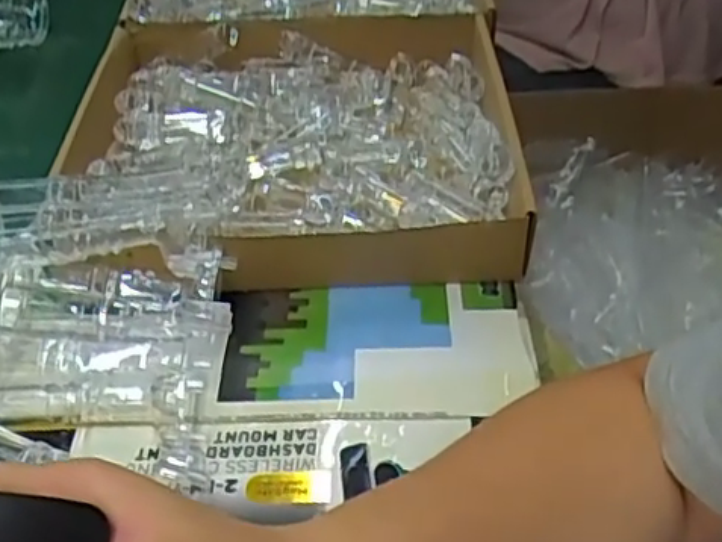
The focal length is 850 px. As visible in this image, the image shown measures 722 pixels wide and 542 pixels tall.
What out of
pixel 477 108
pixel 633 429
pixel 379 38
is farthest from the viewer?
pixel 379 38

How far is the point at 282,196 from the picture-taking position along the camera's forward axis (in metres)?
0.598

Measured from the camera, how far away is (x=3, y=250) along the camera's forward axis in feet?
1.532

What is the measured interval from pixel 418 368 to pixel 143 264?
174mm

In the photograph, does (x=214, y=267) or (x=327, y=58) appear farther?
(x=327, y=58)

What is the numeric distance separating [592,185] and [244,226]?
1.685 feet

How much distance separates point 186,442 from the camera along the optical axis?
46.2 centimetres

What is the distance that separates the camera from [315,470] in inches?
17.73

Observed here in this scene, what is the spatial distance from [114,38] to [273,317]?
32.3 centimetres

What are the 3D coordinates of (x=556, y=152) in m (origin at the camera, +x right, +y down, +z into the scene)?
(0.205, -0.125, 0.883)

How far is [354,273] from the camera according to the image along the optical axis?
533 millimetres

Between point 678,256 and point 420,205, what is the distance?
1.297 feet

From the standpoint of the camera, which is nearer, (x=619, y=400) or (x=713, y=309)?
(x=619, y=400)

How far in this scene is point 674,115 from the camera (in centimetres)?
84.7

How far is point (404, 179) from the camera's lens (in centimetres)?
56.1

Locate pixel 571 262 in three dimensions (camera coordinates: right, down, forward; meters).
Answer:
(0.208, -0.008, 0.837)

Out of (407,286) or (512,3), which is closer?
(407,286)

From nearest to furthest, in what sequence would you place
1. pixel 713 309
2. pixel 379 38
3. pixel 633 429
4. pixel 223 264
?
pixel 633 429
pixel 223 264
pixel 379 38
pixel 713 309

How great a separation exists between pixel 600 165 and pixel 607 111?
7.9cm

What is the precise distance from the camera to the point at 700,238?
814 millimetres

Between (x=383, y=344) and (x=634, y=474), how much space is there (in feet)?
0.596

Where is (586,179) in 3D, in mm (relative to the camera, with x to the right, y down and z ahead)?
(249, -101, 928)

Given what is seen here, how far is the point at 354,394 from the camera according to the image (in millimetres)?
482
